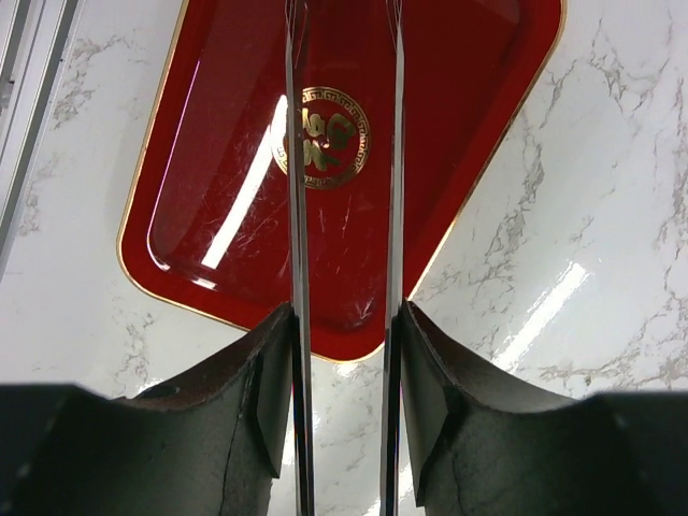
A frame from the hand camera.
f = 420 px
Input: How much more distant than the point at column 275, row 388 is the point at column 22, row 147, in mm? Answer in JSON.
Output: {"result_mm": 126}
Input: Give the depth of the point at column 198, row 209 relative to the camera. Measure in mm. Answer in JSON.
Output: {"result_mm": 245}
Input: Which is nearer to us in this shot, the point at column 635, row 284 or the point at column 141, row 158? Answer in JSON.
Output: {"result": "point at column 141, row 158"}
Input: Is the gap between the camera and the point at column 378, row 328 smaller than 160 millimetres? Answer in JSON.
Output: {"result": false}
Input: From the camera, how far is the point at column 29, row 173, in mm? Answer in JSON.
Output: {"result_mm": 236}
Input: What's the as-the-crow-flies distance from the point at column 29, row 173 to the point at column 198, row 209, in mm? Answer in JSON.
Output: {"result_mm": 96}
